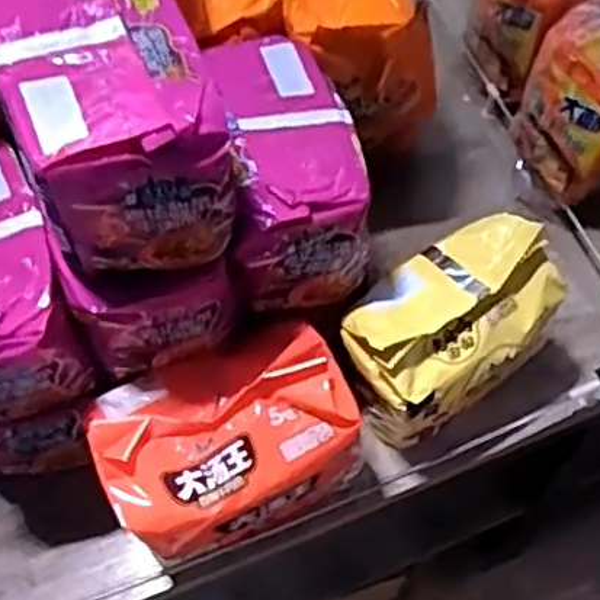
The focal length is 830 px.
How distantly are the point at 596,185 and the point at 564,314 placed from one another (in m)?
0.14

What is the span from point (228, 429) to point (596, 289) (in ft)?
1.52

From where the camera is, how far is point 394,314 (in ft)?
2.40

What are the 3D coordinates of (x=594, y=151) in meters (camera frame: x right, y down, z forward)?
(0.310, -0.152, 0.872)

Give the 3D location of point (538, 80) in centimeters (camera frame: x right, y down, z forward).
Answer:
(26.3, -23.5, 92.7)

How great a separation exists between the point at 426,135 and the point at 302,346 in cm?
44.5

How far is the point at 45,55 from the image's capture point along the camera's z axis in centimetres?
59.9

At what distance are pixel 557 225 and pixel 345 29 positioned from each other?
347 millimetres

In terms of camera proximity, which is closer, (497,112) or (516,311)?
(516,311)

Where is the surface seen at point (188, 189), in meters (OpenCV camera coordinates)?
(-0.075, -0.072, 0.590)

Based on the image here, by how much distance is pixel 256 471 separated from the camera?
686 mm

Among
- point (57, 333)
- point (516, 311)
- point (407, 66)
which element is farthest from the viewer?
point (407, 66)

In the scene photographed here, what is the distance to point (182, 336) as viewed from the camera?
27.88 inches

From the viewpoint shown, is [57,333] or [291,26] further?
[291,26]

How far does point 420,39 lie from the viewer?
0.83 metres

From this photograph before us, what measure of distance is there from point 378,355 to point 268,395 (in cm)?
10.0

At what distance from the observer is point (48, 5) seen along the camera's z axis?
627 millimetres

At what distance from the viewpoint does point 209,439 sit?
0.70 meters

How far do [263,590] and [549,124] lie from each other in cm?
69.7

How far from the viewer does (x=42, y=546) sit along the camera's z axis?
0.82m

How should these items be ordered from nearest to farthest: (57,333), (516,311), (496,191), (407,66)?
(57,333) → (516,311) → (407,66) → (496,191)

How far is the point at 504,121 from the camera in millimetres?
1043

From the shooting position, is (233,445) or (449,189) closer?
(233,445)
